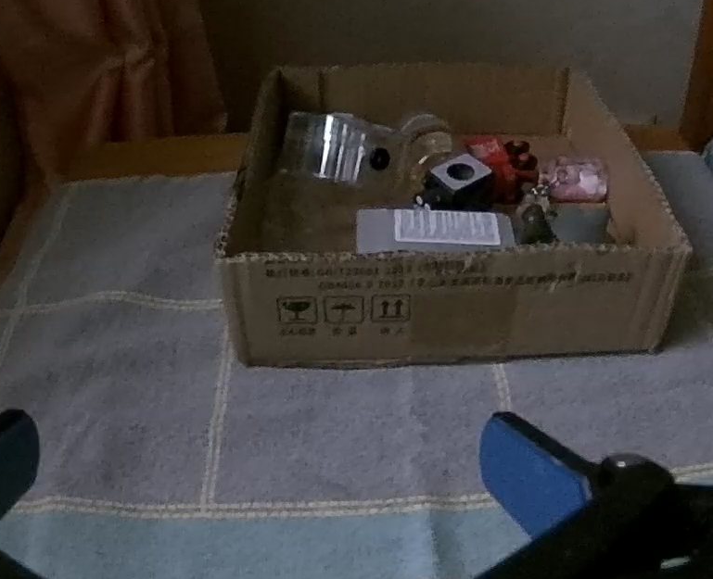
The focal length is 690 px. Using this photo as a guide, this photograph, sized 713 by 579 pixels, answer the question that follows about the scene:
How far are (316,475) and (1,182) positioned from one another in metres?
0.59

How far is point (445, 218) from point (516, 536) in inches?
6.40

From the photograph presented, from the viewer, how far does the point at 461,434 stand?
347mm

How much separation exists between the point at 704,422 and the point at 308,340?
8.94 inches

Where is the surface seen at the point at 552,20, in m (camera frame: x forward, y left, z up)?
(0.937, -0.298, 0.387)

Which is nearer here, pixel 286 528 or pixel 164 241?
pixel 286 528

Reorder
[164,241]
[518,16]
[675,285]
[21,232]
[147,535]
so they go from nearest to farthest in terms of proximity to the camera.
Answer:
[147,535] < [675,285] < [164,241] < [21,232] < [518,16]

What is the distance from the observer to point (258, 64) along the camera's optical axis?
99.5 centimetres

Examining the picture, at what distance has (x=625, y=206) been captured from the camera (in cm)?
42.8

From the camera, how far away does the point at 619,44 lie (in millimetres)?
955

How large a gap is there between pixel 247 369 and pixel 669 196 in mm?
356

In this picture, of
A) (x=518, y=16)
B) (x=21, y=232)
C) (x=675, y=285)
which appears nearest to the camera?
(x=675, y=285)

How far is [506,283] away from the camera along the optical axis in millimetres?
344

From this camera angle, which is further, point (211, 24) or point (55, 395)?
point (211, 24)

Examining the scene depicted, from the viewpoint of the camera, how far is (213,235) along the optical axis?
46.8 centimetres

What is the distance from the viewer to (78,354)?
1.256 feet

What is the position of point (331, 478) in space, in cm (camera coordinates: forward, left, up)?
(32.8, 1.1, -9.2)

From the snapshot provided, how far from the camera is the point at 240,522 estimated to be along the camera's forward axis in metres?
0.31

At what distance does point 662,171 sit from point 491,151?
0.580 feet

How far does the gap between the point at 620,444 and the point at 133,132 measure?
0.59m

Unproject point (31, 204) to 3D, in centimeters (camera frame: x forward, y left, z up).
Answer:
(75.4, 38.5, 10.0)

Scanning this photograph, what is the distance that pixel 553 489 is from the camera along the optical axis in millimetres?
117

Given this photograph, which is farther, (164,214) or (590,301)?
(164,214)
